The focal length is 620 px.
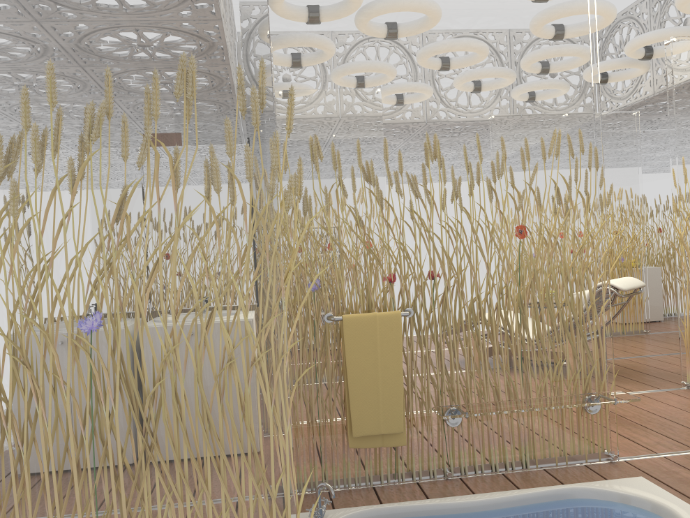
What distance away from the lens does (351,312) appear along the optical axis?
3.00m

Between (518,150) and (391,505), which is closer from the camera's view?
(391,505)

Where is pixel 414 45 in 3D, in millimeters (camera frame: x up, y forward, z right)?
(1046, 3037, 342)

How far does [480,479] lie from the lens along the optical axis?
10.0 feet

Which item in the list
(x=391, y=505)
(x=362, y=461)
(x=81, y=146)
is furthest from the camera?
(x=362, y=461)

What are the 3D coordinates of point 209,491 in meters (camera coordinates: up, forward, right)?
(-0.63, 1.69, -0.37)

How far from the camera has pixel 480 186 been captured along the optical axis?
3.08 m

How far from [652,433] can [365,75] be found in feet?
8.63

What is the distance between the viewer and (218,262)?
5.56 ft

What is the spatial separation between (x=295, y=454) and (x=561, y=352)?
1424mm

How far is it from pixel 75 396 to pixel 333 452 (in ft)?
5.27

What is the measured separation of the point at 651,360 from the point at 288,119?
16.9 ft

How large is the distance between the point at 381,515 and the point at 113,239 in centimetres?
181

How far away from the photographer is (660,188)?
8605mm

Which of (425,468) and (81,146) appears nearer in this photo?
(81,146)

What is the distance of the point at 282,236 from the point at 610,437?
1.96m

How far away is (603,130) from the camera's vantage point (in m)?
7.16

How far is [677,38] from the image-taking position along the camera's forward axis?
15.0 ft

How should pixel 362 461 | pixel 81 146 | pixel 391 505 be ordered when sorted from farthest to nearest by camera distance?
pixel 362 461 → pixel 391 505 → pixel 81 146

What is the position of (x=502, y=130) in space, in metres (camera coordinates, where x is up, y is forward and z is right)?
(0.64, 3.10, 0.79)

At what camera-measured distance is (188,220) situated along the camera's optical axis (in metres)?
1.68

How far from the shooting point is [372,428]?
2935mm

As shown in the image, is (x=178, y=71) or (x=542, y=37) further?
(x=542, y=37)
